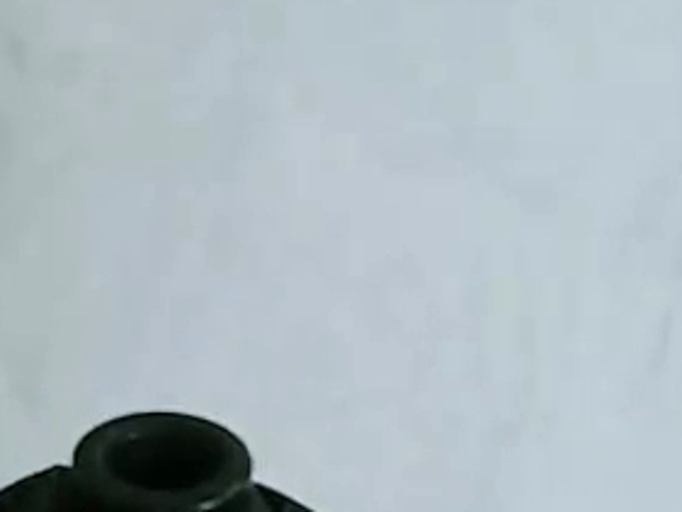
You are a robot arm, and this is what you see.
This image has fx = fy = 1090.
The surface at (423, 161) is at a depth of 23.5 cm.
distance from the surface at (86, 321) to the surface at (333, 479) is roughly 5.9 cm
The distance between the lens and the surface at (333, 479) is 22.0 cm.
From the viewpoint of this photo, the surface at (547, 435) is 23.6 cm away.
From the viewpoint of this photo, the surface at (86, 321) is 20.9 cm away.
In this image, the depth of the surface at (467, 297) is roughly 23.4 cm.
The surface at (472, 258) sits 23.5 cm from the camera.
